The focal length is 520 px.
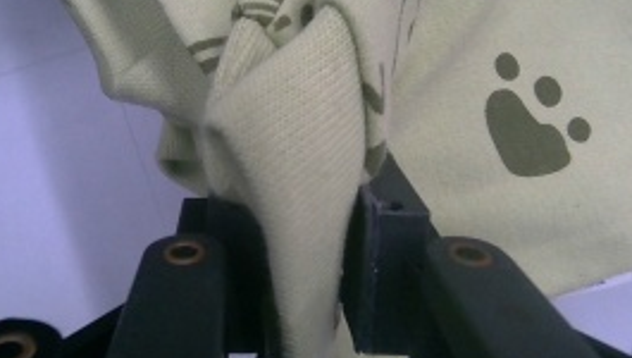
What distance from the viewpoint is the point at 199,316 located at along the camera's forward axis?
60 mm

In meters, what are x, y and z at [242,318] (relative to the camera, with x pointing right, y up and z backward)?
(-0.012, -0.022, -0.082)

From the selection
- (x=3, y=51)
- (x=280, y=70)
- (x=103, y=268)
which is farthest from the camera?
(x=3, y=51)

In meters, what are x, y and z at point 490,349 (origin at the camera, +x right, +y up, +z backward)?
(0.018, -0.018, -0.058)

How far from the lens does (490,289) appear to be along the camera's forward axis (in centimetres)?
6.9

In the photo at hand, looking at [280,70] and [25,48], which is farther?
[25,48]

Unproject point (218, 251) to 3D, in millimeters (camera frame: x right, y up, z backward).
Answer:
(-14, -10, -74)

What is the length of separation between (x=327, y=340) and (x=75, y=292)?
0.161 metres

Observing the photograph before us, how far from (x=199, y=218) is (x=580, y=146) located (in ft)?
0.307

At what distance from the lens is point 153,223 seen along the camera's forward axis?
223mm

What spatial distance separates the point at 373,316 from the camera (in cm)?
8.0

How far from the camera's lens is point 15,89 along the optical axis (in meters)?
0.236

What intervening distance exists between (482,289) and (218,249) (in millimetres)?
35

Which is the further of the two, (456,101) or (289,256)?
(456,101)

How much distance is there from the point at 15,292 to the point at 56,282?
0.017 metres

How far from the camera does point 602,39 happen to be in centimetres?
13.5

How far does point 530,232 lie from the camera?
12.9 cm

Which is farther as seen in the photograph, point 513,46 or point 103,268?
point 103,268

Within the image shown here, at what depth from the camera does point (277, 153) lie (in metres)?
0.072

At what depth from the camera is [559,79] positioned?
5.27 inches

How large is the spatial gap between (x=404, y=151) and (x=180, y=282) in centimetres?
7.6

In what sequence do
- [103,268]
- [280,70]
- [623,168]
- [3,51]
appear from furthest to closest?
1. [3,51]
2. [103,268]
3. [623,168]
4. [280,70]

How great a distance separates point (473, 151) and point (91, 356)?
0.098 metres
